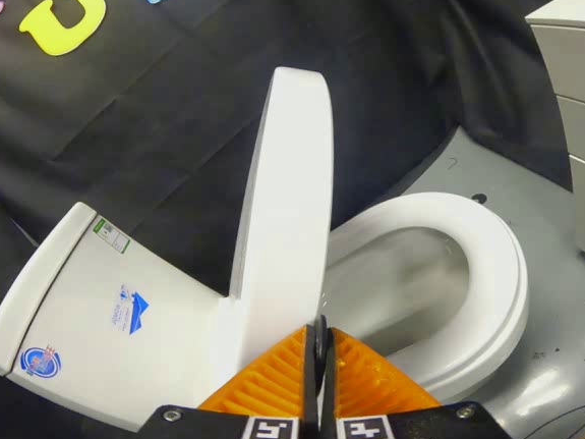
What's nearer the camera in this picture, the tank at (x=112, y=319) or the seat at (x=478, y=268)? That's the seat.
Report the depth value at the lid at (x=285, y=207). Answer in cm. 14.2 centimetres from the camera.
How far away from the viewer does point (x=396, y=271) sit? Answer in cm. Around 44.9 centimetres.
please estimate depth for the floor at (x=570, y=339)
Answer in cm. 45.4 centimetres.
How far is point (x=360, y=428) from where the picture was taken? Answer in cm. Roughly 6.7 centimetres from the viewpoint.
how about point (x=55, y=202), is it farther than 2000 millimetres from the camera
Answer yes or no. no
